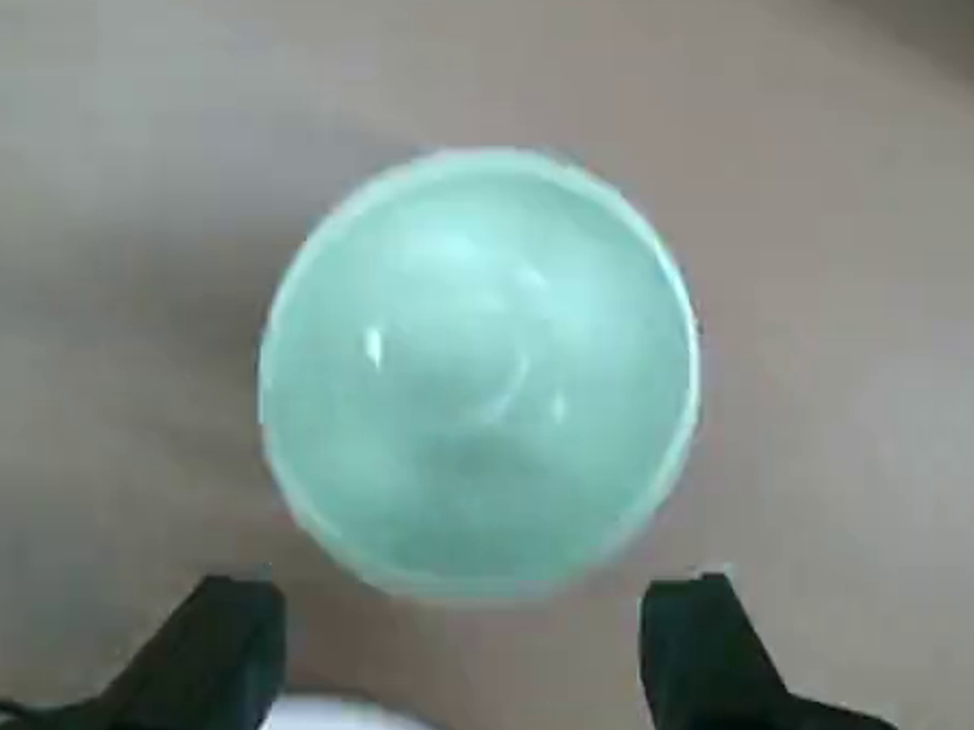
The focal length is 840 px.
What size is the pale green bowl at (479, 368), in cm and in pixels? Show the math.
True size ≈ 12.6 cm
Opposite edges: (478, 150), (478, 598)
Apparent size = 598 - 150 = 448 px
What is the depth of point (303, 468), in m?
0.224
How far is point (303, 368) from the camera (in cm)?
22.6
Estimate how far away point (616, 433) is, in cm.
26.0
